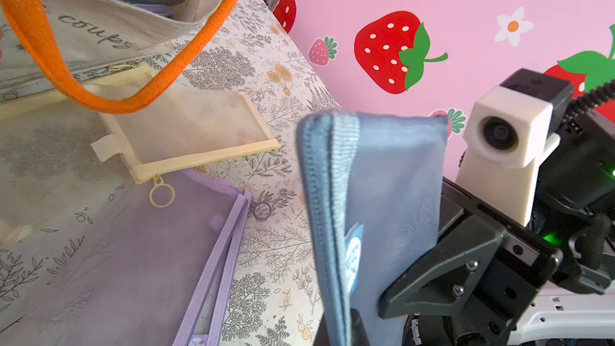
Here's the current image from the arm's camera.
Question: How should I move, left or right, to get my gripper in line with the lilac pouch at (105, 325)?
Answer: left

Question: how far is the lilac pouch at (105, 325) off the gripper line vertically in the hand cam
(Unit: m)
Answer: 0.137 down

Question: how far in front of the tool tip is the lilac pouch at (105, 325), along the approach
(Unit: m) Just the number.
Answer: 0.091

